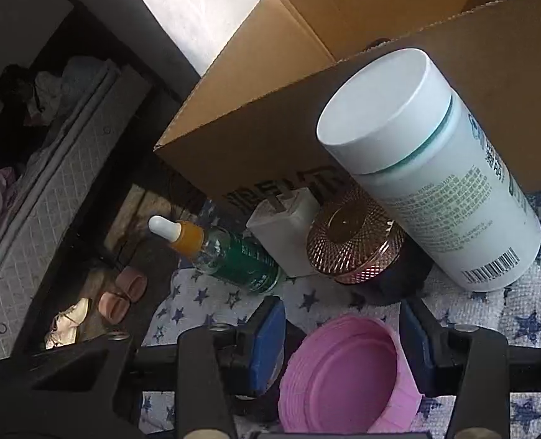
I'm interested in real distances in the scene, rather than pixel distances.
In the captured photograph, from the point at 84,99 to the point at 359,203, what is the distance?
7.040 feet

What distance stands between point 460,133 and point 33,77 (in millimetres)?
2810

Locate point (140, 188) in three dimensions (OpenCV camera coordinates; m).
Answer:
(-0.663, -0.150, 2.283)

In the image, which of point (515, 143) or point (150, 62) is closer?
point (515, 143)

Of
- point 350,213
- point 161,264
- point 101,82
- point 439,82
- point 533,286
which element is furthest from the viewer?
point 101,82

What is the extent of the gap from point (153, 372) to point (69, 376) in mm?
17

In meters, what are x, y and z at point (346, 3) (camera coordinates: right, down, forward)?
(0.064, -0.197, 0.386)

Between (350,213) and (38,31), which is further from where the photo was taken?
(38,31)

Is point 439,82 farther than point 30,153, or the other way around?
point 30,153

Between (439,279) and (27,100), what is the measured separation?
2812 mm

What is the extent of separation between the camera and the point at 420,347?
9.3cm

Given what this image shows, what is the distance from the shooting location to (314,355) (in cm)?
22.3

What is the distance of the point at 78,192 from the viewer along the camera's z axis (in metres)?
1.918

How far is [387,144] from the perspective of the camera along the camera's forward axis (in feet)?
0.480

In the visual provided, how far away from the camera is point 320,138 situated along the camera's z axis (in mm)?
168

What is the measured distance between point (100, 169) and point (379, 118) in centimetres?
205.4

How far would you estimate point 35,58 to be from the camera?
2418mm

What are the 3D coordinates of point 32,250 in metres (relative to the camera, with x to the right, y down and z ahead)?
(-0.975, 0.135, 1.709)

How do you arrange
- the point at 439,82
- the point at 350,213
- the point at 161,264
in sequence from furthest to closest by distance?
the point at 161,264 → the point at 350,213 → the point at 439,82

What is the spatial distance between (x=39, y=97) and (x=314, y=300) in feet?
8.549

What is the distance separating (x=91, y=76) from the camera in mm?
2183

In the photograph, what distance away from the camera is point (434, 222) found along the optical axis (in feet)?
0.546

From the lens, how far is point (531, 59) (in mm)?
147
